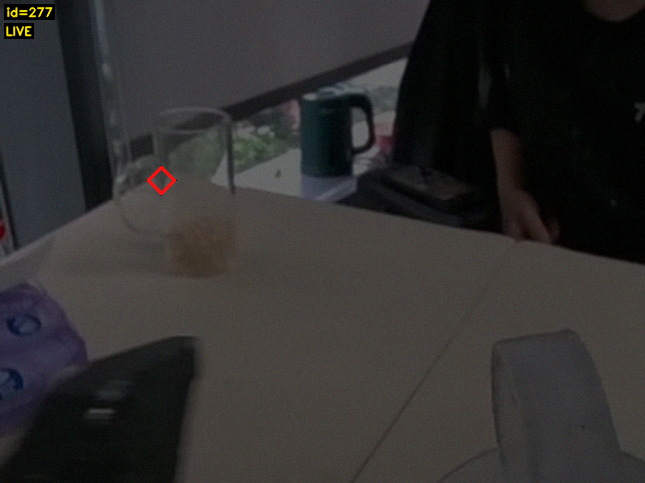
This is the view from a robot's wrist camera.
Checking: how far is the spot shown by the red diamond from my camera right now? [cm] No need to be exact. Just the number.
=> 65
